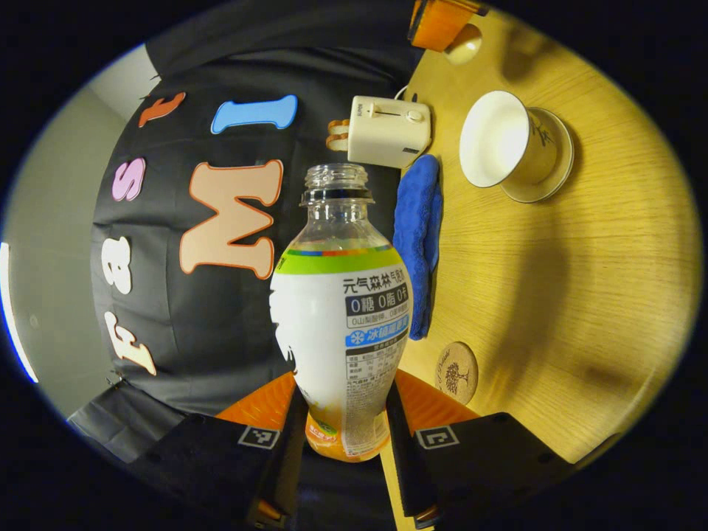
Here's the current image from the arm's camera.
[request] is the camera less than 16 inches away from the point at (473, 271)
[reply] Yes
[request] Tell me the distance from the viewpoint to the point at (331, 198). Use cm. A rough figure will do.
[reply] 8 centimetres
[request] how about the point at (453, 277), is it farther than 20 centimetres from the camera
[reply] Yes
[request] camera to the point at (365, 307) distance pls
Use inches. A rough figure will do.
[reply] 3 inches
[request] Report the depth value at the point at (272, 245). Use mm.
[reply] 579 millimetres
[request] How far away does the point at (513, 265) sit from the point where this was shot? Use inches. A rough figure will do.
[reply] 7 inches
